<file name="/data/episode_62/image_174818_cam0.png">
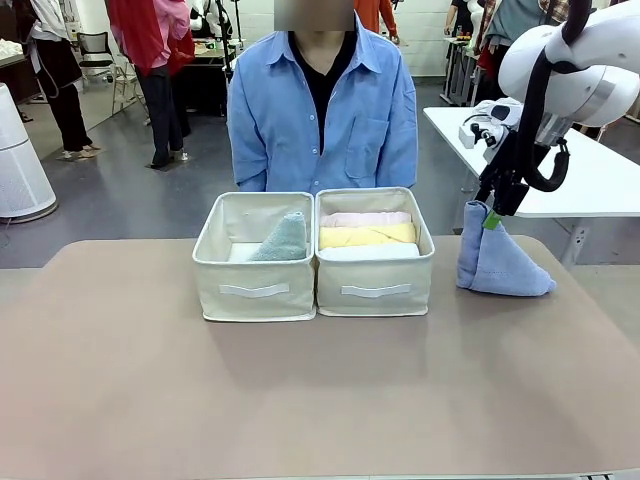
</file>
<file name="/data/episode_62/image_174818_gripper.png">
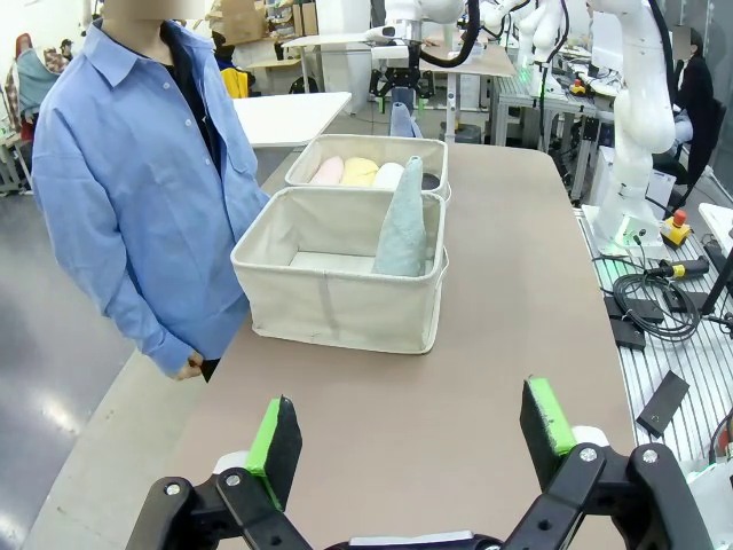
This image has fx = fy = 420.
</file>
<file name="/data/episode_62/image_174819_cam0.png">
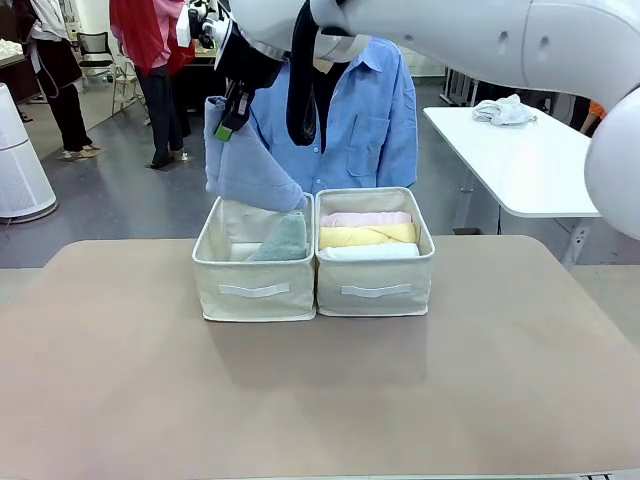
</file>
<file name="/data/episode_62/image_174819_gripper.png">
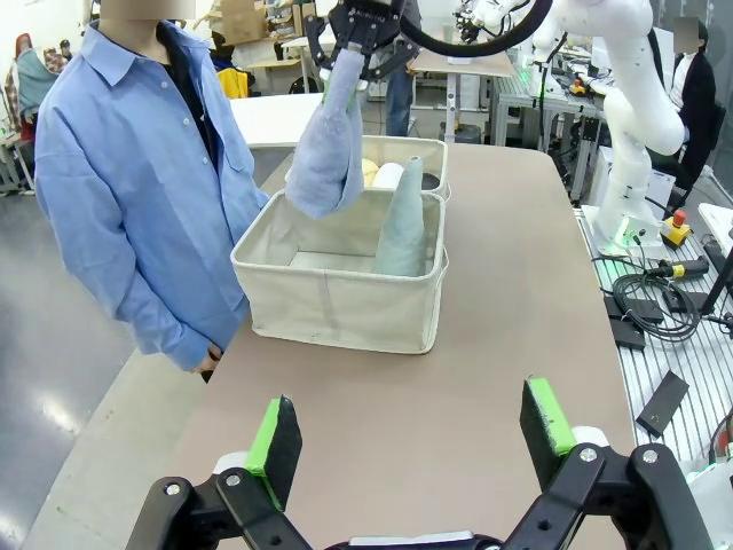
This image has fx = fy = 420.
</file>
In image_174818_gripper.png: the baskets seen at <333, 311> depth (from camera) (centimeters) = 55.5
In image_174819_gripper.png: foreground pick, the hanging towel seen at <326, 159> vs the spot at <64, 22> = hanging towel seen at <326, 159>
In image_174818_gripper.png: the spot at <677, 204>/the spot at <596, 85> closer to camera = spot at <596, 85>
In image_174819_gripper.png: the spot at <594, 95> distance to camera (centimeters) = 215.6
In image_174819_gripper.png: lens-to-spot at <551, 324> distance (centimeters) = 61.0
